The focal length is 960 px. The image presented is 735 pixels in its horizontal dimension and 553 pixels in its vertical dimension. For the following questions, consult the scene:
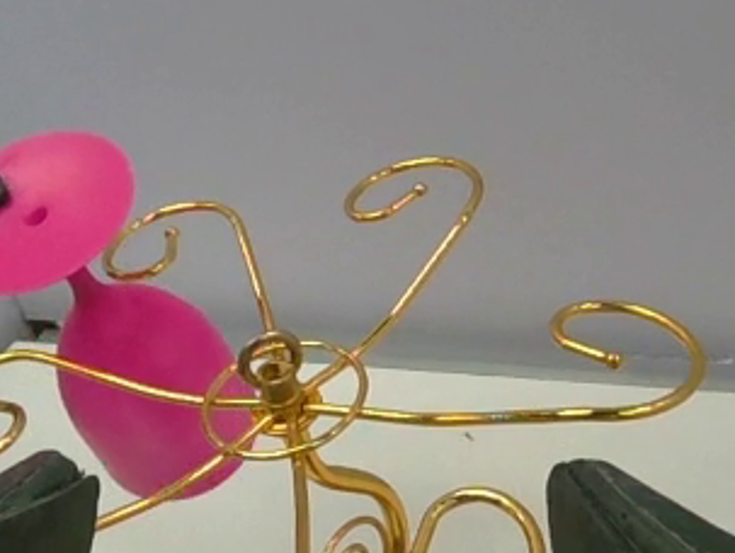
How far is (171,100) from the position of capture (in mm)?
771

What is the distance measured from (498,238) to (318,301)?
0.627 feet

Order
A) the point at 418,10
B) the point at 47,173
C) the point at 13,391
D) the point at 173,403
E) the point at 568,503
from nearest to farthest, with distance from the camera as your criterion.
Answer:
the point at 568,503
the point at 47,173
the point at 173,403
the point at 418,10
the point at 13,391

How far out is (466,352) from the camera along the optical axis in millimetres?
825

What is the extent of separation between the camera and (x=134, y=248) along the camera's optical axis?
2.950ft

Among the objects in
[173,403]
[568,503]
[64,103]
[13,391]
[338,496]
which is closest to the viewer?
[568,503]

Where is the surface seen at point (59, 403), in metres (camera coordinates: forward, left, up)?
(0.894, 0.295, -0.122)

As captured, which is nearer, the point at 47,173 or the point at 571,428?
the point at 47,173

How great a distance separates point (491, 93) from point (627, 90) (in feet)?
0.296

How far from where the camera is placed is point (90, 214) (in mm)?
329

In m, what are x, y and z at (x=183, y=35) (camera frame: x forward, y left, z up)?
(0.726, 0.139, 0.180)

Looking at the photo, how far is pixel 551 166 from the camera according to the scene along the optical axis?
0.683 m

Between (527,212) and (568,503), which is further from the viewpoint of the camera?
(527,212)

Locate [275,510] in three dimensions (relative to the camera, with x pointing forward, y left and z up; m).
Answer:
(0.717, 0.071, -0.179)

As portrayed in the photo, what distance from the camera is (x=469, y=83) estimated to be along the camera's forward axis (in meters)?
0.667

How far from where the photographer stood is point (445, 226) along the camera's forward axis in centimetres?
75.1

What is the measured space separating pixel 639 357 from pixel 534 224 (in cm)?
14.4

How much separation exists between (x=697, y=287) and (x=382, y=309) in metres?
0.263

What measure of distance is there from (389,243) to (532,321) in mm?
132

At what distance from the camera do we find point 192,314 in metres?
0.398

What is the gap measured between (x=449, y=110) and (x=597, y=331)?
0.714 feet

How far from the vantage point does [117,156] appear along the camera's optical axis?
1.121ft

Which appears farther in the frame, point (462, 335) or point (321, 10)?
point (462, 335)
